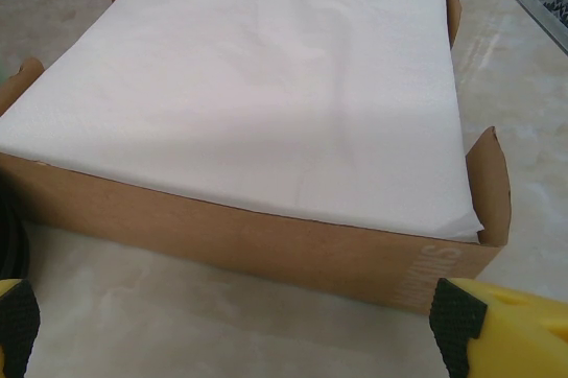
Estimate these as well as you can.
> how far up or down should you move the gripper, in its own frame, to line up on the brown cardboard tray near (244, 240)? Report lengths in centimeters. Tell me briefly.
Shift 3.1 centimeters down.
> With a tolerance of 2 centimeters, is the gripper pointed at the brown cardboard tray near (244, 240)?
No
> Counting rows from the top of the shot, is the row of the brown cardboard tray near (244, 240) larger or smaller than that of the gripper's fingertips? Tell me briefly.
The row number is smaller for the brown cardboard tray near (244, 240).
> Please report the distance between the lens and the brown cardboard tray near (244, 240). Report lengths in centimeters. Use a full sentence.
Relative to the camera, the brown cardboard tray near (244, 240) sits at a depth of 16.1 centimeters.
